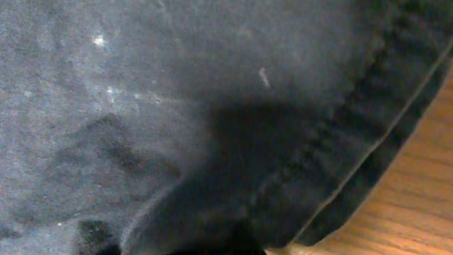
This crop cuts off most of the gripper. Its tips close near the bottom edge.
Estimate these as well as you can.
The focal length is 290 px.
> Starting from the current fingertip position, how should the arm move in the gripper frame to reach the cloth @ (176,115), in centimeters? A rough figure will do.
Roughly 1cm left, 4cm up and 1cm forward.
